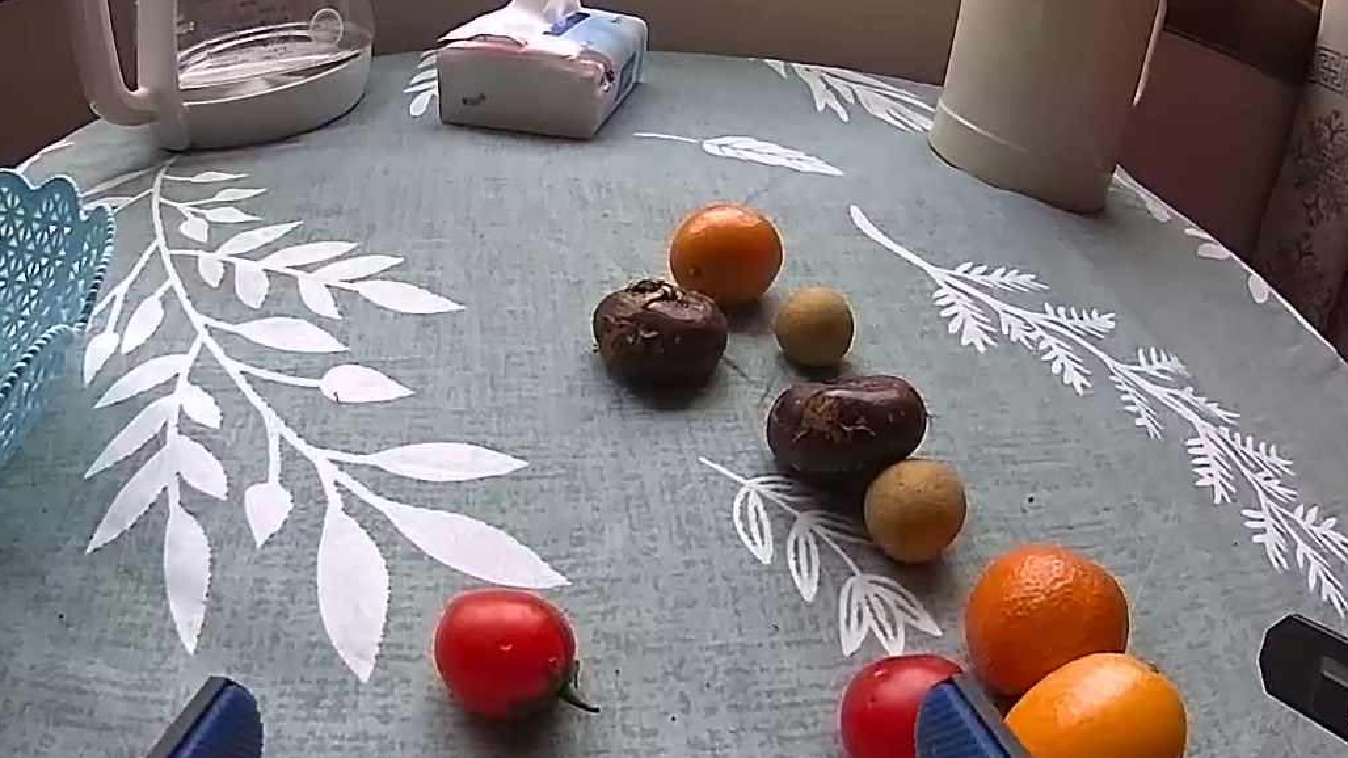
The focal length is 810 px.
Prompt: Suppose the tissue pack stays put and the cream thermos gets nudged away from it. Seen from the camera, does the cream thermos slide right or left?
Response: right

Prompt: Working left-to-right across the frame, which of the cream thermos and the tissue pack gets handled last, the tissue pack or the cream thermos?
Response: the cream thermos

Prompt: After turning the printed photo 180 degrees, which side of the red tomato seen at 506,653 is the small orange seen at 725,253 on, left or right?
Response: left

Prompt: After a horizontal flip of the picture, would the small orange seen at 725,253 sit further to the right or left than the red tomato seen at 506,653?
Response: left

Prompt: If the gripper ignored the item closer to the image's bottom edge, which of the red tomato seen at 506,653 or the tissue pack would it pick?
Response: the tissue pack

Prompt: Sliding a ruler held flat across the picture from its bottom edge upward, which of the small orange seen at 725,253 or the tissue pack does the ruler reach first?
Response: the small orange

